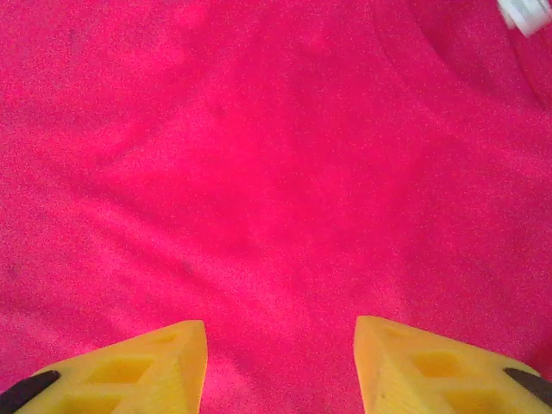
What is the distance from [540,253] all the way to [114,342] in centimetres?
30.7

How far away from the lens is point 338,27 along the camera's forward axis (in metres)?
0.196

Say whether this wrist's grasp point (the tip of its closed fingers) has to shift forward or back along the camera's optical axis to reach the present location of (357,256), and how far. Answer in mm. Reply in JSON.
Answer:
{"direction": "forward", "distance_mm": 115}

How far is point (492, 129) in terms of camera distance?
0.590 feet

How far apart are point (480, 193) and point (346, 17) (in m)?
0.126

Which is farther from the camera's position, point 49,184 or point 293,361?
point 49,184

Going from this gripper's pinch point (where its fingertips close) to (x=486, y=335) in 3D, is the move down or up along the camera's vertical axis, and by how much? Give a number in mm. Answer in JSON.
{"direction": "down", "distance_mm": 38}

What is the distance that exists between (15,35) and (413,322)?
37.6 cm

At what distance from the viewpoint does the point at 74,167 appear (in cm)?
27.3

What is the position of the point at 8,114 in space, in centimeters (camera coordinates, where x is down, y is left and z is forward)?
(-8.2, 23.7, 29.3)

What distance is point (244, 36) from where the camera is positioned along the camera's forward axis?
212 millimetres

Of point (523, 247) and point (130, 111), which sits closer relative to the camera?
point (523, 247)

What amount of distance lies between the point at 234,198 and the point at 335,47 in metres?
0.113

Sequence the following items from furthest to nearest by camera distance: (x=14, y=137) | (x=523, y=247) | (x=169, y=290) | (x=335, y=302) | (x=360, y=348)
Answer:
(x=14, y=137)
(x=169, y=290)
(x=335, y=302)
(x=523, y=247)
(x=360, y=348)

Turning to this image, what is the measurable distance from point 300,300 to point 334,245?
45 millimetres

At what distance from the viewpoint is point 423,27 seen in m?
0.185

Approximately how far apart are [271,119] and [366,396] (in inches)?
6.66

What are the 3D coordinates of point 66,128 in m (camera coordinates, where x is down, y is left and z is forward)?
(-0.065, 0.173, 0.275)

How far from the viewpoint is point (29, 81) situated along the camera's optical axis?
0.280m

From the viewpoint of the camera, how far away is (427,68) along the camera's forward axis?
0.613 feet

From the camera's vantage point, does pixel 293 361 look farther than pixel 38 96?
No

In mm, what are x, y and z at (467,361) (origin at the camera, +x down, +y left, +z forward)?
(31, -38, 66)

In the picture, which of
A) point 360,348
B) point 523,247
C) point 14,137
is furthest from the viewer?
point 14,137

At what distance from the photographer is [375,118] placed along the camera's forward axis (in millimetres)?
197

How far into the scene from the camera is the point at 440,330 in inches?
7.82

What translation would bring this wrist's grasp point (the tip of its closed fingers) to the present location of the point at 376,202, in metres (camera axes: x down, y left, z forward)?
(-0.039, -0.058, 0.108)

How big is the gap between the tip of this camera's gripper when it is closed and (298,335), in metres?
0.146
